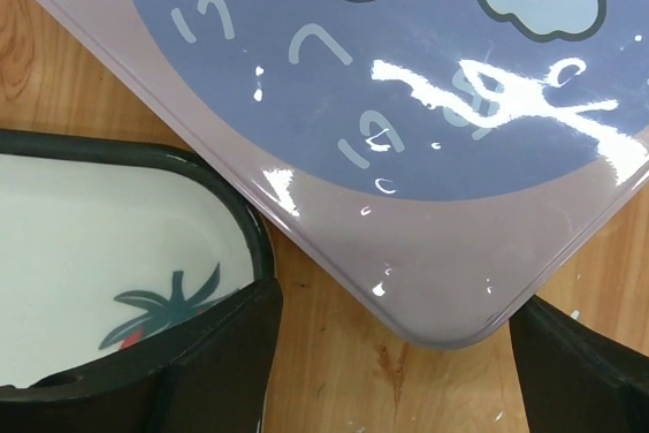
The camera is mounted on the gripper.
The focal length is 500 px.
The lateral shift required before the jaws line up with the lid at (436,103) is 1.0 centimetres right.
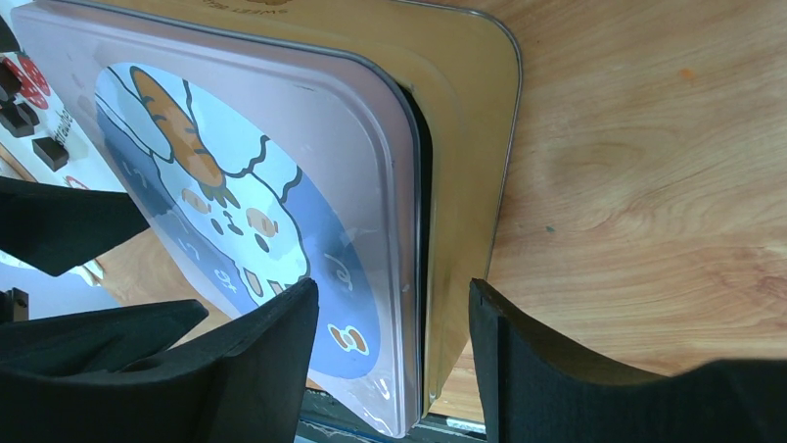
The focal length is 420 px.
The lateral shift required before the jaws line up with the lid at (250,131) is 4.3 centimetres left.
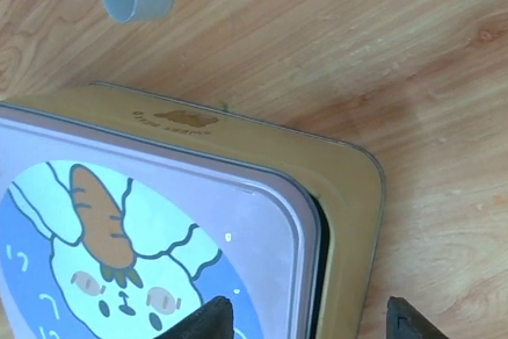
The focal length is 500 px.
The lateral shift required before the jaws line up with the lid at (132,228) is 7.4 centimetres left.
